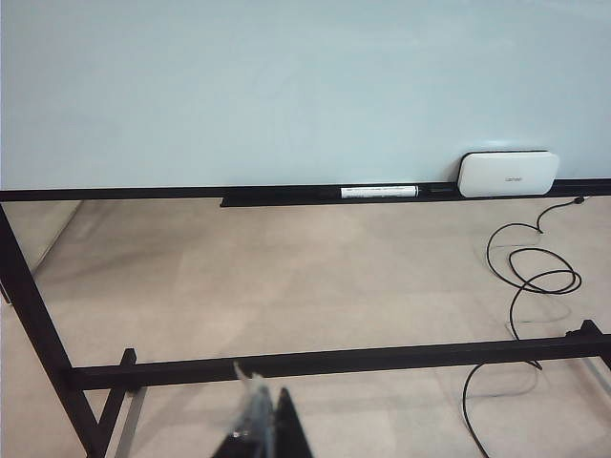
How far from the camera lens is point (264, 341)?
1271 millimetres

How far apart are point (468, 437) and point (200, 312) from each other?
2.731ft

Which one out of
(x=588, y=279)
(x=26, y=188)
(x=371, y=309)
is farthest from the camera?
(x=588, y=279)

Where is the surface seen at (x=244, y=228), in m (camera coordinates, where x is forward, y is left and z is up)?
(1.779, 0.284, 0.007)

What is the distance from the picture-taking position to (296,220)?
182.6cm

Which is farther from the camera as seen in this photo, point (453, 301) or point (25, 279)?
point (453, 301)

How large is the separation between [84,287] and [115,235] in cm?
32.0

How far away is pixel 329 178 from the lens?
1.967 ft

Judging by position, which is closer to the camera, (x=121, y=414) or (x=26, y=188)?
(x=26, y=188)

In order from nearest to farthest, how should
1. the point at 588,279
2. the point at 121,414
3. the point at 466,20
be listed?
the point at 466,20, the point at 121,414, the point at 588,279

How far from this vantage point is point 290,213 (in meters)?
1.879

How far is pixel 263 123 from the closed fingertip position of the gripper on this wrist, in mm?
490

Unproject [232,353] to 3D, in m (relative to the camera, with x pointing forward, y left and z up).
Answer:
(1.233, 0.231, -0.351)

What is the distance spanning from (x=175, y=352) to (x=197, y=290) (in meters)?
0.264

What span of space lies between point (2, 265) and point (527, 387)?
3.875 feet

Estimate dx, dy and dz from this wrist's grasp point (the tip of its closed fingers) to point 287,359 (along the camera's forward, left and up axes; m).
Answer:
(0.689, 0.038, -0.196)

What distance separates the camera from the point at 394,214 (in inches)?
73.45

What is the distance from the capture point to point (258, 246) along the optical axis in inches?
65.87

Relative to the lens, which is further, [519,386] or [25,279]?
[519,386]

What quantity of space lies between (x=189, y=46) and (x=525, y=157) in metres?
0.444

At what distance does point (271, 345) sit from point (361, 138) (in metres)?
0.845

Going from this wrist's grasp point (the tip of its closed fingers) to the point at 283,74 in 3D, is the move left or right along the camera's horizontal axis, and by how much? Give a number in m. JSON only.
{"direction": "left", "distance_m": 0.028}

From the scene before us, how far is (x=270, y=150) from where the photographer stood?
1.872 feet

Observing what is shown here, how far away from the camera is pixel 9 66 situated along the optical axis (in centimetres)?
49.0

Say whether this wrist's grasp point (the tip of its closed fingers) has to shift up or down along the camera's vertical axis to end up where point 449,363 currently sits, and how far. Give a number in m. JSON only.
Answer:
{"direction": "down", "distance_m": 0.212}

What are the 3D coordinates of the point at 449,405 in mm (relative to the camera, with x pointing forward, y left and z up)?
(1092, -339, -439)

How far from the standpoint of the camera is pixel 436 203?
193.3 cm
